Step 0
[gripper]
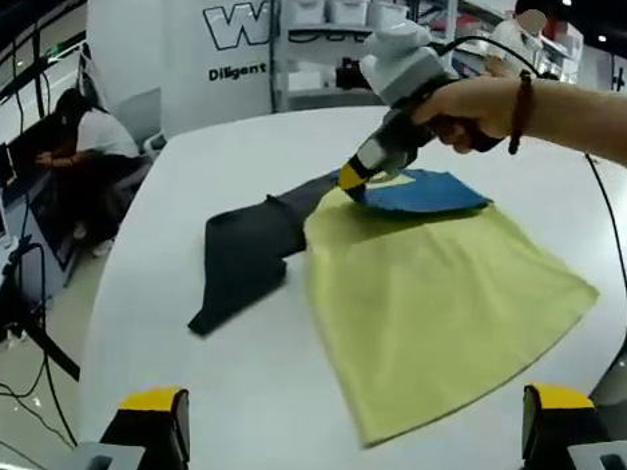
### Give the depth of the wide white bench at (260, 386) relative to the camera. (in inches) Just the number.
8.3

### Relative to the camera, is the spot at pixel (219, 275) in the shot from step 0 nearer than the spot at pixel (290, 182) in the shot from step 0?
yes

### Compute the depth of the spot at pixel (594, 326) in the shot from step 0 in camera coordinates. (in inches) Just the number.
7.9

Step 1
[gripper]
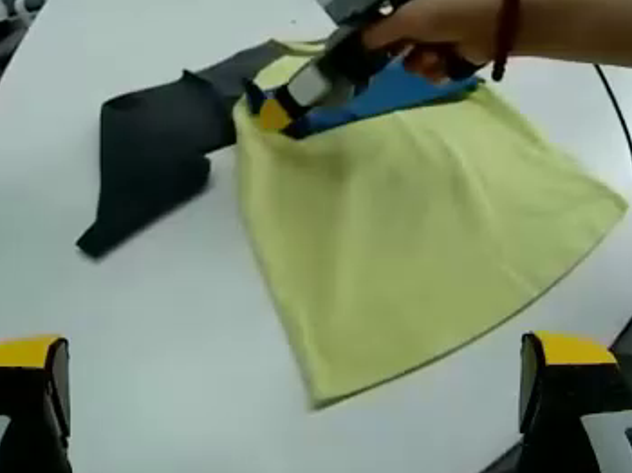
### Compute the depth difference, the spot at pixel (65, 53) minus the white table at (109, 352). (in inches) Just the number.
9.7

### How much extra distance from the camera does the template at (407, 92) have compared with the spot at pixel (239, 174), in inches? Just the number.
3.8

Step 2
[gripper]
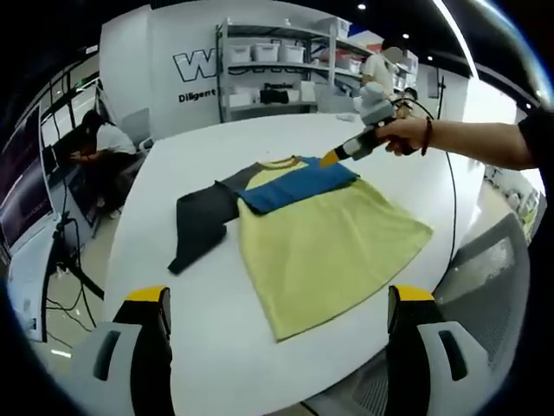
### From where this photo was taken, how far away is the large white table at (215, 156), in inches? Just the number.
23.2

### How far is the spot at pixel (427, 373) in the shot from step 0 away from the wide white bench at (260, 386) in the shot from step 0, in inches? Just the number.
5.6

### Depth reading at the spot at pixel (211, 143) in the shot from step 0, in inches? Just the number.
31.2

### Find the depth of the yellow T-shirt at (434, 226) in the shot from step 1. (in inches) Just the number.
11.3

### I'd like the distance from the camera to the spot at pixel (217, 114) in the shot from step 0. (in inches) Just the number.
92.8

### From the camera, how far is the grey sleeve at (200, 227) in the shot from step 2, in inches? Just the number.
12.2

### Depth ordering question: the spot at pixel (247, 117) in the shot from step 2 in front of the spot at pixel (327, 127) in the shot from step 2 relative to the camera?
no

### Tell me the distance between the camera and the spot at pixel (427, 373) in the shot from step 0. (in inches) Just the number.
8.0

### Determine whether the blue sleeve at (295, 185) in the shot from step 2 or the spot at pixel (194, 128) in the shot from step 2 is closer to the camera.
blue sleeve at (295, 185) in the shot from step 2

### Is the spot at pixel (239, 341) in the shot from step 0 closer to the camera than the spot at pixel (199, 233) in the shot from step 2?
yes

